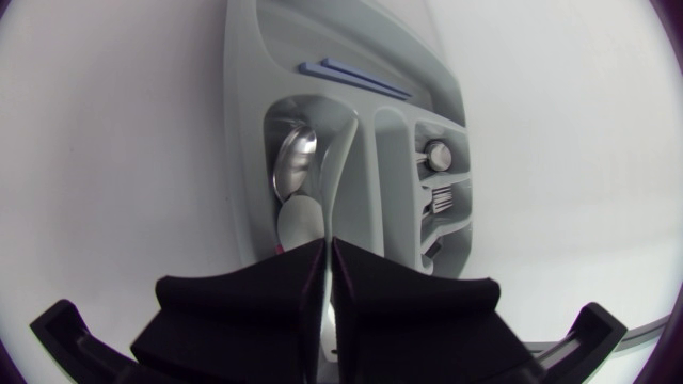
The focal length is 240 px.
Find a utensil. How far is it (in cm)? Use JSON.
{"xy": [297, 148], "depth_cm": 11.0}
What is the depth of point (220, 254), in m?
0.102
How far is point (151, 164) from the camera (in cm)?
7.9
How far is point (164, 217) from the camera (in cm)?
8.3
